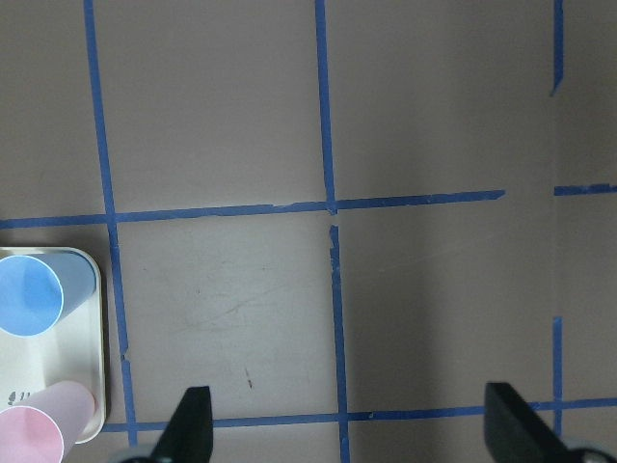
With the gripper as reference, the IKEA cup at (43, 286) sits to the left.
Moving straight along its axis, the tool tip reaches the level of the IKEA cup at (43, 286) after 0.314 metres.
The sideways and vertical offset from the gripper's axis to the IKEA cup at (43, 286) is 0.299 metres left and 0.033 metres down.
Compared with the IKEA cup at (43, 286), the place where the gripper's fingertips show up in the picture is lower.
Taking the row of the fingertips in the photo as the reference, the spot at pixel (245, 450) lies below it.
